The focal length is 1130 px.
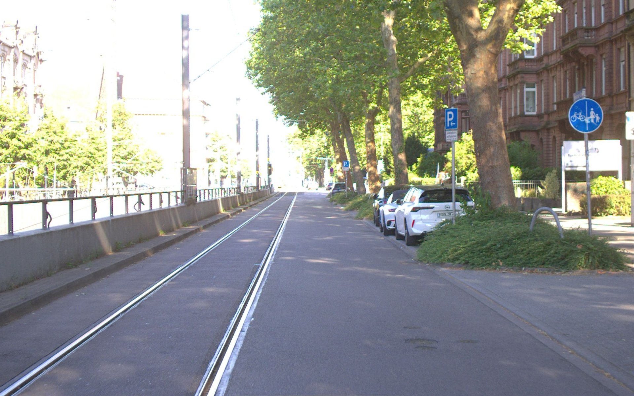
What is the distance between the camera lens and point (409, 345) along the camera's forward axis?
1043cm

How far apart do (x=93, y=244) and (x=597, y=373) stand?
11798 mm

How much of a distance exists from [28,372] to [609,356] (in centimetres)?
494

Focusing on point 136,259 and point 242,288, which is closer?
point 242,288

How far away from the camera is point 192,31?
37.9 m

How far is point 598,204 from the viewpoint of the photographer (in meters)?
39.1

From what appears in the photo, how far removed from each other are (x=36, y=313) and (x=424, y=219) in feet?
47.8

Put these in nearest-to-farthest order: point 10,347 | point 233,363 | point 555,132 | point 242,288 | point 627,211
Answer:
1. point 233,363
2. point 10,347
3. point 242,288
4. point 627,211
5. point 555,132

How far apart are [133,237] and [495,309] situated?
1173 centimetres

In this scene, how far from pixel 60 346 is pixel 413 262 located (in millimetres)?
11520

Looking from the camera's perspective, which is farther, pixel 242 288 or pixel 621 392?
pixel 242 288

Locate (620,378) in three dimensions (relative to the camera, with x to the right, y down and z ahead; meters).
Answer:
(2.44, 1.46, 9.04)

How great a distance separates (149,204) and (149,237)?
1.49 m

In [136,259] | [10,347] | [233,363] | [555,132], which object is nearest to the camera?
[233,363]

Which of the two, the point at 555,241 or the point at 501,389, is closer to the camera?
the point at 501,389

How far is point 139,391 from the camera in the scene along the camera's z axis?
8101 mm

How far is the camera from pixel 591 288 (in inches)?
602

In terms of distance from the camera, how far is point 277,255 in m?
23.0

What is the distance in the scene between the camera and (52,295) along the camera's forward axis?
13819 mm

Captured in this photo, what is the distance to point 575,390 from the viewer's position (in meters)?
8.50

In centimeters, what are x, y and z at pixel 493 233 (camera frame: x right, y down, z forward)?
(323, 71, 2052)

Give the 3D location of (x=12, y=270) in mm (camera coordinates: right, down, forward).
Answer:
(-3757, 939, 14034)

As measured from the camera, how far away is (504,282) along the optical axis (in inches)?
664
